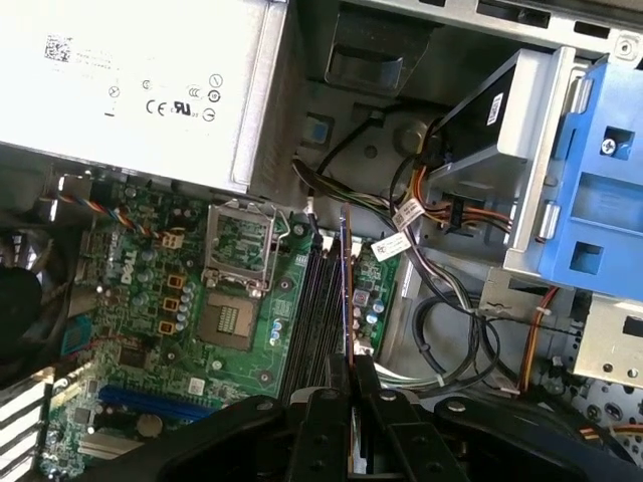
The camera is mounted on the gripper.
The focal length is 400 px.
Query: i need the depth for pixel <293, 261>
Give it in inches.
Result: The camera sees pixel <293, 261> at a depth of 11.9 inches.
Query: i need the depth for pixel <48, 436>
Give it in inches.
Result: The camera sees pixel <48, 436> at a depth of 12.3 inches.
Query: i need the depth for pixel <591, 138>
Give it in inches.
Result: The camera sees pixel <591, 138> at a depth of 5.7 inches.
Query: i need the depth for pixel <386, 303>
Give it in inches.
Result: The camera sees pixel <386, 303> at a depth of 12.0 inches.
